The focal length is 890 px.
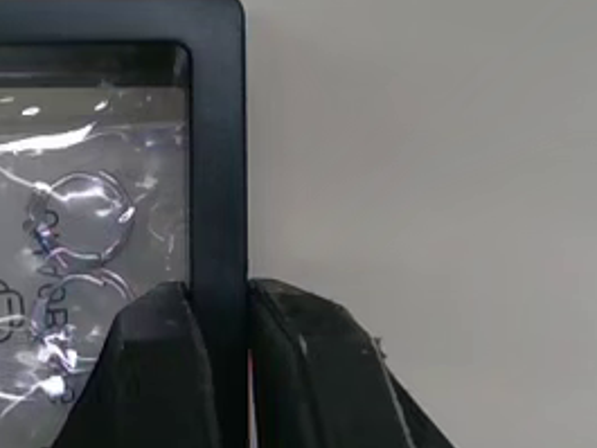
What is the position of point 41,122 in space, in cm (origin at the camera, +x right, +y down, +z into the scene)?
(-2.9, -1.2, 9.9)

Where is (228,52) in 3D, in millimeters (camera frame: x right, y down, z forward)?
(-8, -18, 96)

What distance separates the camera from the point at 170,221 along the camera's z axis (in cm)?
9.9

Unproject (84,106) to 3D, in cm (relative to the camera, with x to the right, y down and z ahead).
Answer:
(-2.5, -1.3, 10.0)

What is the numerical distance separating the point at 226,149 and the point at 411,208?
40 mm

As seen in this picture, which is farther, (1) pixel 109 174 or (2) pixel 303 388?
(1) pixel 109 174

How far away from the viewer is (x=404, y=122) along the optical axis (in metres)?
0.129

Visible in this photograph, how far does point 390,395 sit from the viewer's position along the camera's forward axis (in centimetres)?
7.4

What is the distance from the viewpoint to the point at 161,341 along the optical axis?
78 mm

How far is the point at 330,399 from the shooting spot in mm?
72

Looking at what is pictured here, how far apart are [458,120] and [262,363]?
0.199 ft

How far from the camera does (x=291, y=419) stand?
7.2 cm

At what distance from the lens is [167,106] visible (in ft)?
0.333

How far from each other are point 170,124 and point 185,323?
0.094 ft

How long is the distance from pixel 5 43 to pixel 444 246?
66 mm

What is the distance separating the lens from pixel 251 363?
90mm

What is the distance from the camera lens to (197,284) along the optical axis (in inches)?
3.63

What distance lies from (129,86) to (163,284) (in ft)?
0.078

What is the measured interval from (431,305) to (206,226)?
0.044 m
